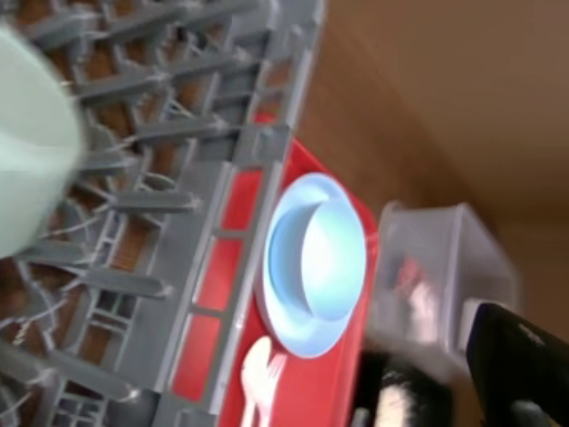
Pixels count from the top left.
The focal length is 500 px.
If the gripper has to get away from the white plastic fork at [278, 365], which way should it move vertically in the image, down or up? up
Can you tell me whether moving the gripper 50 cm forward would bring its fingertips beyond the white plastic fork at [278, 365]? yes
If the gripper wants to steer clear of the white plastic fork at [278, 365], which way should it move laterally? left
